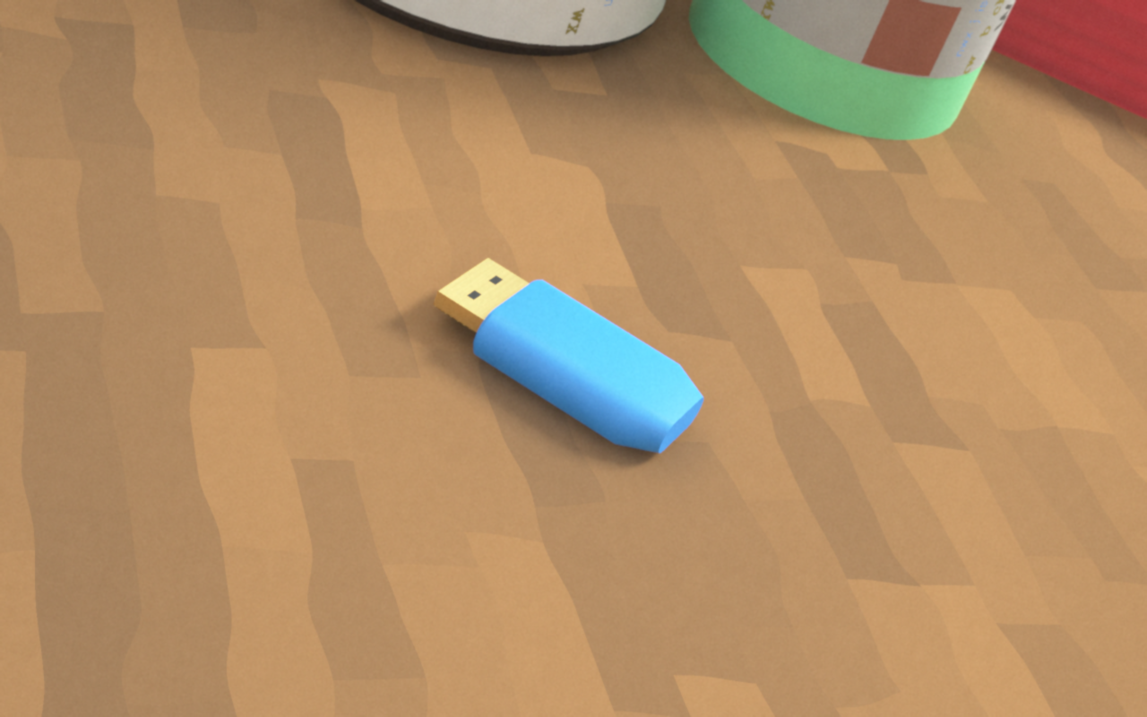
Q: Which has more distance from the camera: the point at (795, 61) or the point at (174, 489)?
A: The point at (795, 61)
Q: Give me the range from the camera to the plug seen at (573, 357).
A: 263 mm
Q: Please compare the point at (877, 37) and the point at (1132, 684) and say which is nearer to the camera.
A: The point at (1132, 684)
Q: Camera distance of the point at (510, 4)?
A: 337 mm
